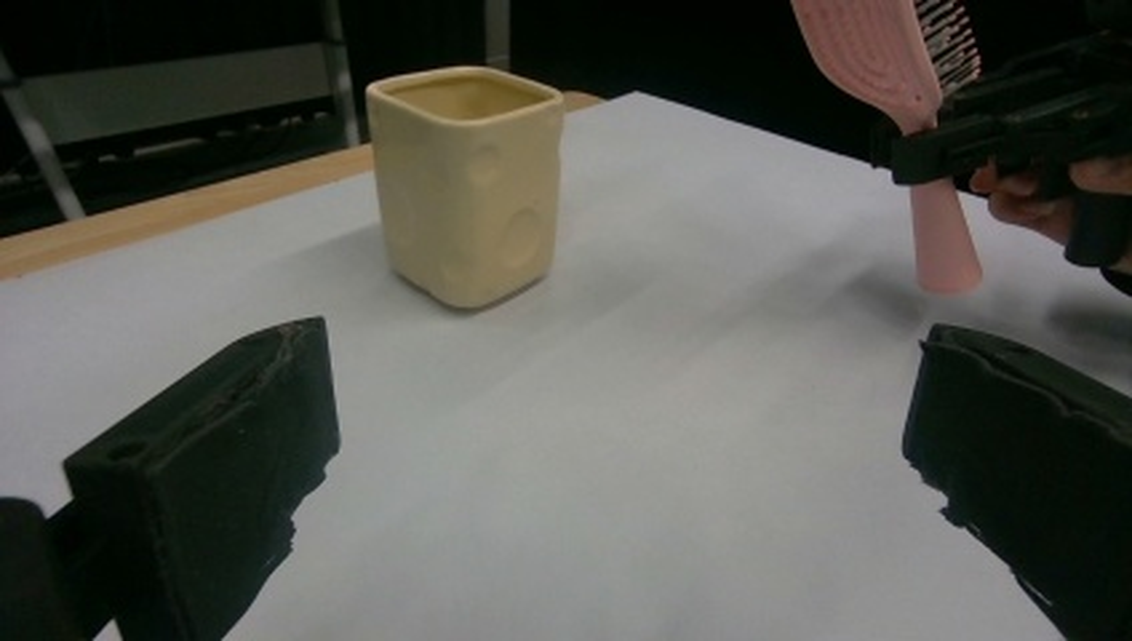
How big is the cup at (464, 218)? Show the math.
True size ≈ 13.8 cm
Endpoints: (464, 68), (464, 305)
Size in the image = 305 - 68 = 237 px
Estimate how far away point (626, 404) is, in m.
0.283
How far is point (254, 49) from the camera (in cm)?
154.2
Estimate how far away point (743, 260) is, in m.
0.400
